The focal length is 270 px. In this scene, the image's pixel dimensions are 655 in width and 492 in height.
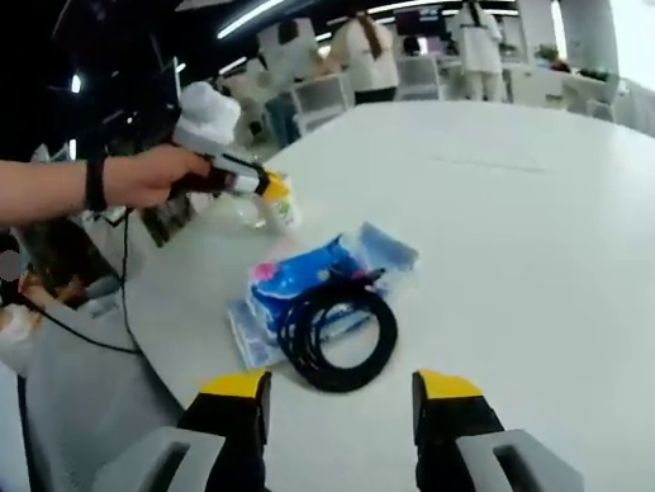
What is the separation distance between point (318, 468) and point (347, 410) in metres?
0.058

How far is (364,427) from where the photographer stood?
0.177 m

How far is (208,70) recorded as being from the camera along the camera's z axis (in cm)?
381.4

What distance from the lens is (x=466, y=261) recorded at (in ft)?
0.904

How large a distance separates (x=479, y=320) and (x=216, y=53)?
17.903ft

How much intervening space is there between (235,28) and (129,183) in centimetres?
514.0

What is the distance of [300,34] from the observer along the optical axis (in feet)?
7.015

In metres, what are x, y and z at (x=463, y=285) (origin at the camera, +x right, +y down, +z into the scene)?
(0.141, 0.042, 0.252)

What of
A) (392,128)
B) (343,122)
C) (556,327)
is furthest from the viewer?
(343,122)

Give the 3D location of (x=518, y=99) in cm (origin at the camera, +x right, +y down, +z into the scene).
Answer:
(204.5, -157.9, 201.7)

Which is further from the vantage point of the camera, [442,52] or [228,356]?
[442,52]

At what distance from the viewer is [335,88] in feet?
6.635

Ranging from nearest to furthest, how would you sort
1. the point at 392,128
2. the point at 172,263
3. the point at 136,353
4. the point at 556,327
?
1. the point at 556,327
2. the point at 136,353
3. the point at 172,263
4. the point at 392,128

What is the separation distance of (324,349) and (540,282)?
0.782 ft

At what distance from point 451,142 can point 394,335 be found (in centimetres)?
49.8

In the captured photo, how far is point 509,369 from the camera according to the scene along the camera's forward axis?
0.170 meters

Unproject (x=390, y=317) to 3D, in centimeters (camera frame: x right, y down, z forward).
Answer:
(5.7, 6.5, 23.2)

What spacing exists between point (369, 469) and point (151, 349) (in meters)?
0.323

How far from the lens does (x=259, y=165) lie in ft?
1.135

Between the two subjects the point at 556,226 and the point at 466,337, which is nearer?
the point at 466,337

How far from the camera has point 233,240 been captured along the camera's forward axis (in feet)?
1.502

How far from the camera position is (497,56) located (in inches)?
64.61

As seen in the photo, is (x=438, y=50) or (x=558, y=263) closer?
(x=558, y=263)
